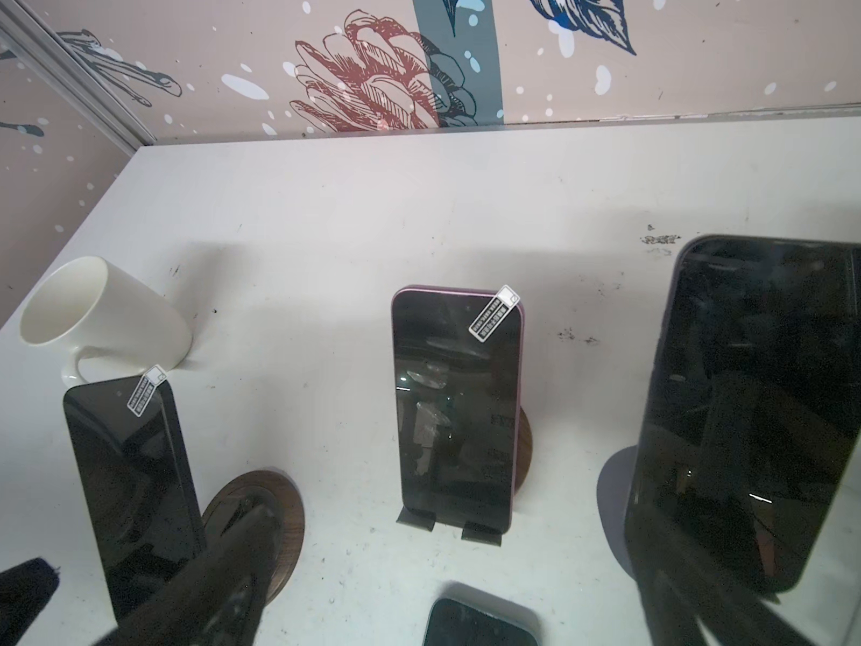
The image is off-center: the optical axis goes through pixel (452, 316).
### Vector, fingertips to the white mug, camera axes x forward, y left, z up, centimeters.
(19.5, 28.9, 5.4)

